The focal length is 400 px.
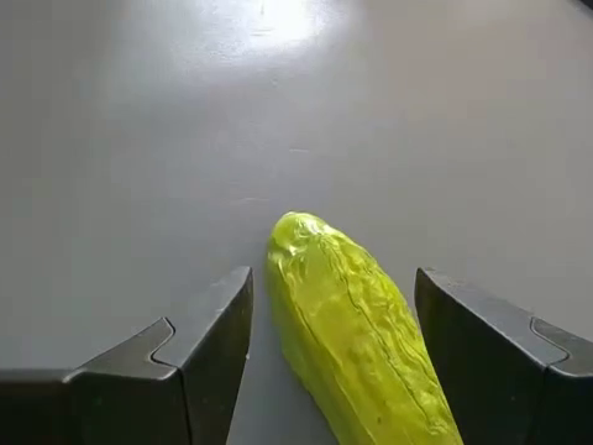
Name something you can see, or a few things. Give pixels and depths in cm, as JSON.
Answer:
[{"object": "cucumber", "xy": [353, 328], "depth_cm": 13.3}]

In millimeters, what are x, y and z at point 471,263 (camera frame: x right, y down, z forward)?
(88, 21, 198)

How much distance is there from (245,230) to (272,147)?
0.05 meters

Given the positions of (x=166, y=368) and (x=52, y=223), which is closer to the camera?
(x=166, y=368)

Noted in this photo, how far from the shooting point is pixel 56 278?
0.565 feet

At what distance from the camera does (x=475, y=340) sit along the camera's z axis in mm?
77

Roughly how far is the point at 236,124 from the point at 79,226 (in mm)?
96

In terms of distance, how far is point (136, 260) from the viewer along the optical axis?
180 mm

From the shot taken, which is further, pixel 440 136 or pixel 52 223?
pixel 440 136

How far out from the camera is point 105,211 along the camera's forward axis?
7.49 inches

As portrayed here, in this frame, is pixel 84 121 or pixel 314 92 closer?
pixel 84 121

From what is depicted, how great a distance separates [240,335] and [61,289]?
0.12m

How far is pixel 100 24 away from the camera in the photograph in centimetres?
25.4

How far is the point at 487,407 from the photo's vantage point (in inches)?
2.90

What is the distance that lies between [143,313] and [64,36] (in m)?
0.18

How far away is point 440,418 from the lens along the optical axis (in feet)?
0.40

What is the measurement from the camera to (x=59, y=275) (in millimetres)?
173

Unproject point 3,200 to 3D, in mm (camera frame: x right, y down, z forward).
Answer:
(-135, -10, 187)
